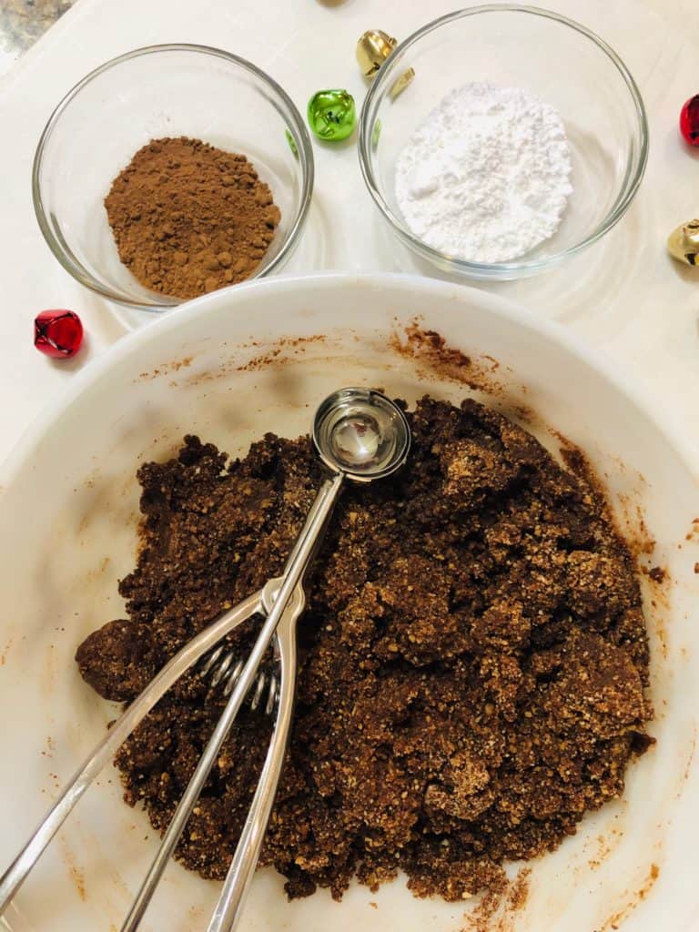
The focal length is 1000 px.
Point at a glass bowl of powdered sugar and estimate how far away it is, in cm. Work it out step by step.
Position in the image: (501, 141)
Edges: (361, 168), (644, 110)
Span in the image = sqrt((644 - 361)^2 + (168 - 110)^2) = 289 px
True span: about 10.6 cm
Depth = focal length * true span / span in the image = 1000 * 10.6 / 289 = 36.7 cm
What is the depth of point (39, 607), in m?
0.33
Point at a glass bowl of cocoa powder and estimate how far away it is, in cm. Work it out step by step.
Position in the image: (172, 177)
Edges: (38, 218), (307, 131)
Span in the image = sqrt((307 - 38)^2 + (218 - 131)^2) = 283 px
True span: about 10.5 cm
Depth = focal length * true span / span in the image = 1000 * 10.5 / 283 = 37.1 cm
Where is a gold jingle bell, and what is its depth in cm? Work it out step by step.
Position in the image: (378, 55)
Edges: (363, 34), (402, 89)
Span in the image = sqrt((402 - 363)^2 + (89 - 34)^2) = 67 px
True span: about 2.6 cm
Depth = focal length * true span / span in the image = 1000 * 2.6 / 67 = 38.8 cm
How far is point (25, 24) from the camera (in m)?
0.42
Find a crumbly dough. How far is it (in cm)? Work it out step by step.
Position in the image: (394, 654)
Edges: (77, 654), (646, 654)
Span in the image = 646 - 77 = 569 px
True span: about 18.4 cm
Depth = focal length * true span / span in the image = 1000 * 18.4 / 569 = 32.3 cm
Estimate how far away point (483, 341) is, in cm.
32.8
